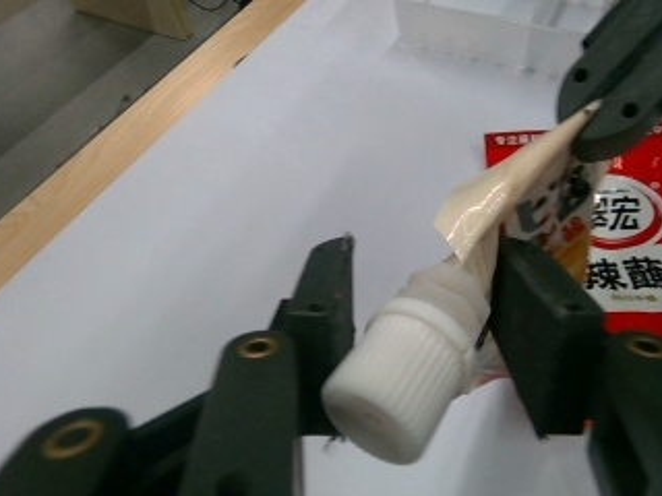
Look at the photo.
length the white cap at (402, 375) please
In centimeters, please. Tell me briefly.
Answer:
Lengthwise, the white cap at (402, 375) comes in at around 3.7 centimeters.
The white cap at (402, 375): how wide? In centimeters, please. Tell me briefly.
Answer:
The width of the white cap at (402, 375) is 1.9 centimeters.
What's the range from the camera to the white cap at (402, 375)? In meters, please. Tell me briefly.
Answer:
The white cap at (402, 375) appears at a camera distance of 0.072 meters.
